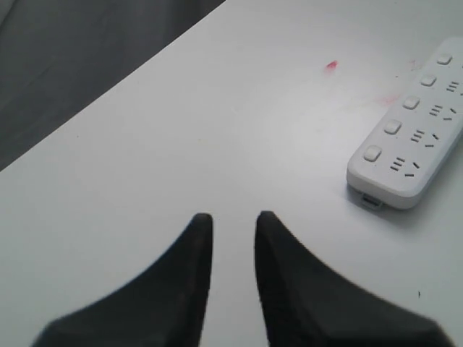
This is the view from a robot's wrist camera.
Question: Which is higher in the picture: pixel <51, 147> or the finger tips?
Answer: pixel <51, 147>

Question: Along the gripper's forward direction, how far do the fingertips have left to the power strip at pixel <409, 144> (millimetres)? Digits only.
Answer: 240

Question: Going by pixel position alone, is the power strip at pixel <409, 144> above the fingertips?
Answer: yes

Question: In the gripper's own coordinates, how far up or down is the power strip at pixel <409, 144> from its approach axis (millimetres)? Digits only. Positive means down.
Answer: 42

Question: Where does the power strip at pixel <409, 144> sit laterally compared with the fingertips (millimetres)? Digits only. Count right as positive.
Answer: 177

